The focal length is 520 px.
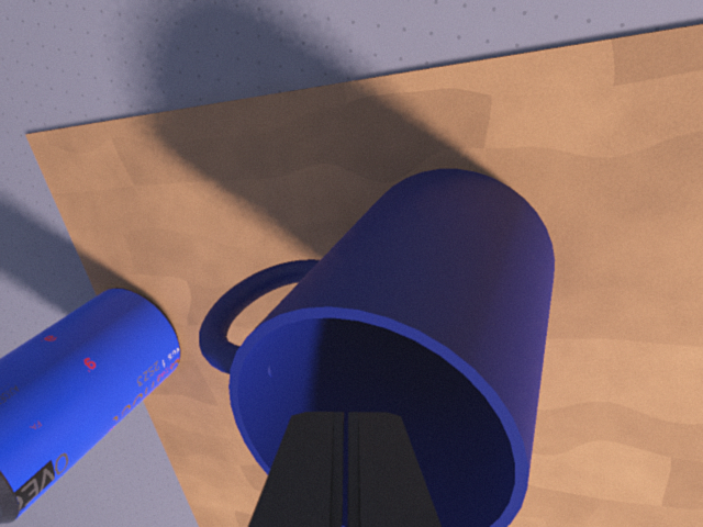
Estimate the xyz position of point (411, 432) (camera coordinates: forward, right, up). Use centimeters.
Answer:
(19.5, 2.2, -6.3)

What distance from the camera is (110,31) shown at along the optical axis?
9.65 inches

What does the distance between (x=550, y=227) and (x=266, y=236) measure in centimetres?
13.4

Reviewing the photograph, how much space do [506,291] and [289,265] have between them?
0.103 metres

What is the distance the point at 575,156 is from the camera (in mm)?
191

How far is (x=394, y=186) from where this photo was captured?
21.9 cm

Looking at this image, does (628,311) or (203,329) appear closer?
(203,329)

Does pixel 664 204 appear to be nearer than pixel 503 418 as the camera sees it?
No

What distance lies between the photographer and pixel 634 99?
0.176 meters

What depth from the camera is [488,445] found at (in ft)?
0.560

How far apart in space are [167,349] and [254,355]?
18.0 cm

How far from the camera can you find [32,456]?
0.773 feet

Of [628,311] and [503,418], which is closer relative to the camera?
[503,418]

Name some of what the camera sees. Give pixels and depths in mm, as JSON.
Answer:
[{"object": "can", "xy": [76, 389], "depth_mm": 259}, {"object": "mug", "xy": [428, 288], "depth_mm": 132}]

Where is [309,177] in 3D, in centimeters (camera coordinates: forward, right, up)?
(23.7, -1.9, 3.9)

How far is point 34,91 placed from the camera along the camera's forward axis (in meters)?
0.280

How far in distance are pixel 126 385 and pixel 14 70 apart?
7.05 inches

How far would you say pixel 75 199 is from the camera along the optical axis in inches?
11.94
